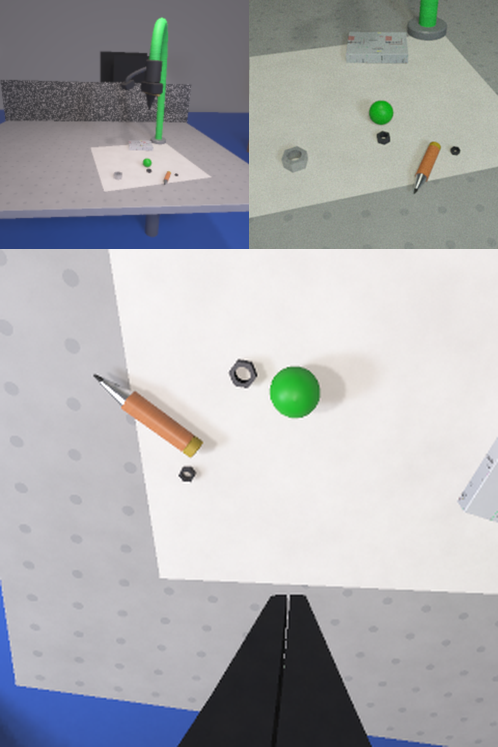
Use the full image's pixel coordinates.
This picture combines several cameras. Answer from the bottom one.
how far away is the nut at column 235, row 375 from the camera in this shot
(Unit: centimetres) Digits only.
32.6
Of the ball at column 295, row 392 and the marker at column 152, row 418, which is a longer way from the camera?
marker
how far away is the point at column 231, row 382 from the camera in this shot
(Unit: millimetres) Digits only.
337
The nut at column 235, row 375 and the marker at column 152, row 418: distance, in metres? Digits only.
0.076
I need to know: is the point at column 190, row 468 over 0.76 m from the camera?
No.
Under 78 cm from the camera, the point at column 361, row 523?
Yes.
